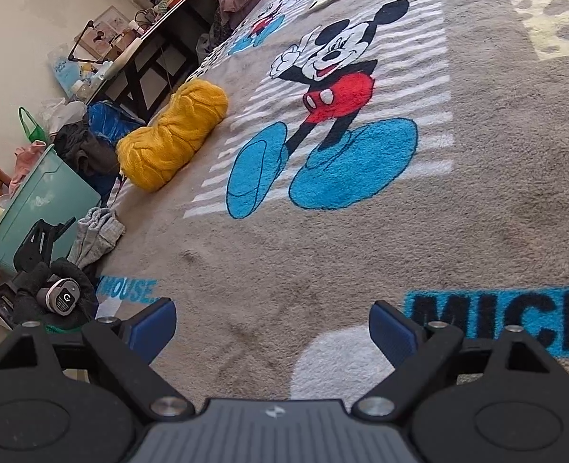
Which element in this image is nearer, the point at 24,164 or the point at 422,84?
the point at 422,84

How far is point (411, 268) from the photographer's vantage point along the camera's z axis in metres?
0.194

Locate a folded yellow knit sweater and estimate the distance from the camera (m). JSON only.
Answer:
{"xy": [173, 133], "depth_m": 0.486}

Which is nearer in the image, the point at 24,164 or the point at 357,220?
the point at 357,220

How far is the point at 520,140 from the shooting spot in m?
0.180

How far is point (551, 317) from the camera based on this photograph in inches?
4.91

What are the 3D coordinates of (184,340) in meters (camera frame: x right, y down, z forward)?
(-0.087, 0.096, 0.291)

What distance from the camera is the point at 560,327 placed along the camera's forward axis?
119 millimetres

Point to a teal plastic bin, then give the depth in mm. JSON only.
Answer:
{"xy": [40, 204], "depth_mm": 1012}

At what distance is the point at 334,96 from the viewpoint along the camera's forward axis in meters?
0.348

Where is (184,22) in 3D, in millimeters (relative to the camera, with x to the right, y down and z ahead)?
(-622, -1320, 1885)

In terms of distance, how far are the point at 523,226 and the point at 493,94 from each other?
0.116 meters

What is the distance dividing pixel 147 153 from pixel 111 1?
6.650 ft

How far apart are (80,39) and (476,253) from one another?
209.3cm

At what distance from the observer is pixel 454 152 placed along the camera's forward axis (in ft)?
0.700

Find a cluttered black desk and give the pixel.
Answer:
(154, 43)

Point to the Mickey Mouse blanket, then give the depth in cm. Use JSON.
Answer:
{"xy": [490, 186], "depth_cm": 18.2}

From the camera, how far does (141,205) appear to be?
544 mm

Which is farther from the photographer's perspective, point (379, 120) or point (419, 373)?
point (379, 120)

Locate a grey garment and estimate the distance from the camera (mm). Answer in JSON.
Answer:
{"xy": [97, 233], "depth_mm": 487}

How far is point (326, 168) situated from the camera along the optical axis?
11.49 inches

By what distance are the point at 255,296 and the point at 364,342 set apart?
0.335 ft
